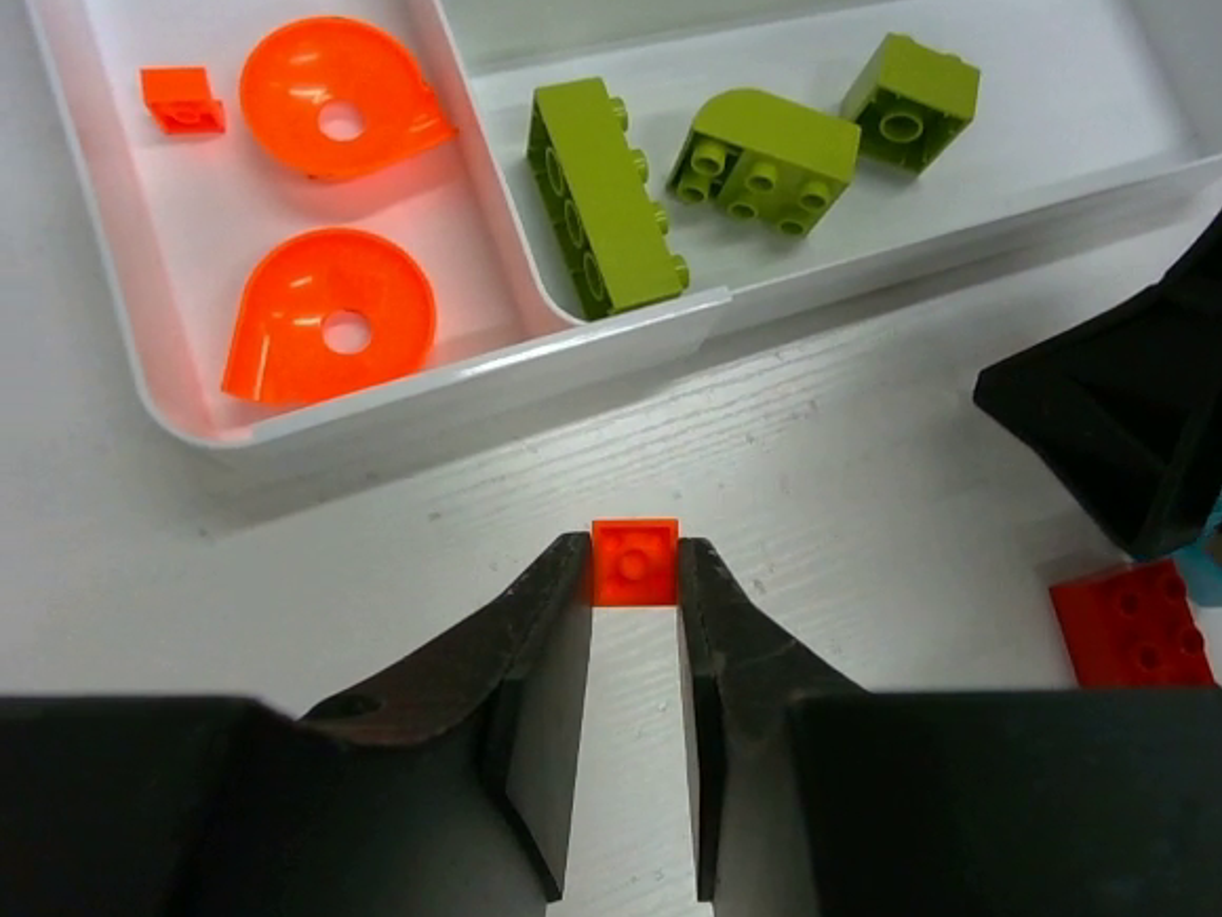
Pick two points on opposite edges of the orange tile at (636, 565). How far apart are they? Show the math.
Actual span ≈ 1.5 cm
Opposite edges: (636, 519), (636, 606)
Span in the image = 606 − 519 = 87 px
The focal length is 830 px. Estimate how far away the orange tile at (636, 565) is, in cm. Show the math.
Distance from the camera = focal length × actual span ÷ span in the image = 830 × 1.5 ÷ 87 = 14.3 cm
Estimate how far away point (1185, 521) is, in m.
0.191
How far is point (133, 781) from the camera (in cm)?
3.1
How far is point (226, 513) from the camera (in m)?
0.210
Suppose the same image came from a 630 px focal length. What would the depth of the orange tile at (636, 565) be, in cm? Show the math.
Distance from the camera = focal length × actual span ÷ span in the image = 630 × 1.5 ÷ 87 = 10.9 cm
